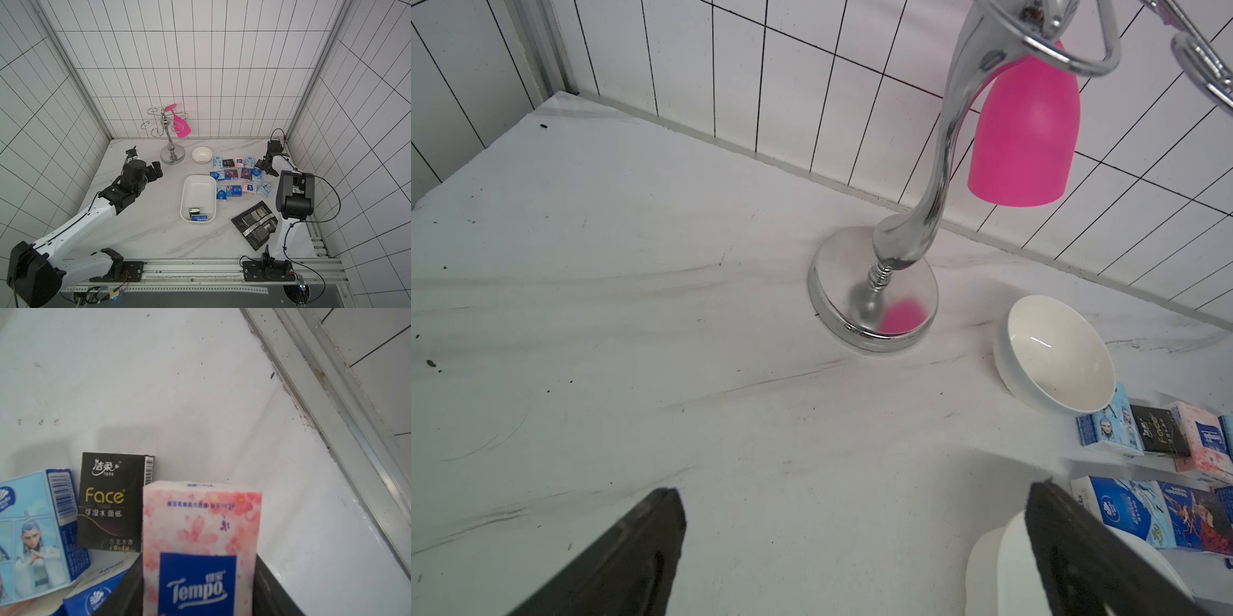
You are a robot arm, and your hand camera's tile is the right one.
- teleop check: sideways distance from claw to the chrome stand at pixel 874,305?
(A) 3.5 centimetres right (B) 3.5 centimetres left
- A
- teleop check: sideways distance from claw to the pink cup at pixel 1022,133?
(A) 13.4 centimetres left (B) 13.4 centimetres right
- B
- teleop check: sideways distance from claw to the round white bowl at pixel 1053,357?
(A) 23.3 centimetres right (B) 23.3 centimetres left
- A
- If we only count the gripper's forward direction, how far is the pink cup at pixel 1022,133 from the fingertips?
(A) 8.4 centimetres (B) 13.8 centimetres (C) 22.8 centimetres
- C
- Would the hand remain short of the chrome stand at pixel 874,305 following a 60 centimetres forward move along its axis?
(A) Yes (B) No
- B
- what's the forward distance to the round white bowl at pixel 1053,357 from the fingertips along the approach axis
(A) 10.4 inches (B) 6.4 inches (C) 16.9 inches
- A
